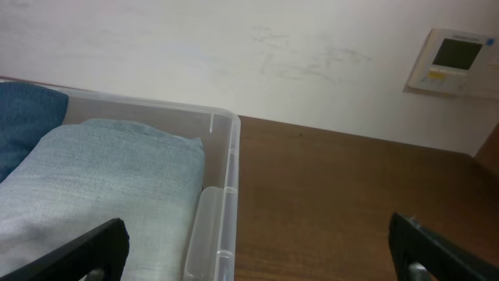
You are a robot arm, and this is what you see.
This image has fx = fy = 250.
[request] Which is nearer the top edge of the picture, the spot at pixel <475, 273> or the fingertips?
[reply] The fingertips
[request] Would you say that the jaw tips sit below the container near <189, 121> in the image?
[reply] Yes
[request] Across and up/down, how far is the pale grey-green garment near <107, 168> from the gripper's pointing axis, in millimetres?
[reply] Left 113 millimetres, down 35 millimetres
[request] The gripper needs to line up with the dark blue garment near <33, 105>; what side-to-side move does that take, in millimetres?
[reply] Left 205 millimetres
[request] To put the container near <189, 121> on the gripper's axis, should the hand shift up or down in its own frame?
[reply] Down
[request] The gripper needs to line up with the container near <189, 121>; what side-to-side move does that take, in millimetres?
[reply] Left 69 millimetres
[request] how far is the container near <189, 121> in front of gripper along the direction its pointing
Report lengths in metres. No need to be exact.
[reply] Around 0.21 metres
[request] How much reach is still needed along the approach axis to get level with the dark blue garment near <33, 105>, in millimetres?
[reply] Around 158 millimetres
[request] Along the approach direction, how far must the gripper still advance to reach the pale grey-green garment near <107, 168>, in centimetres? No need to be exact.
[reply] Around 10 centimetres
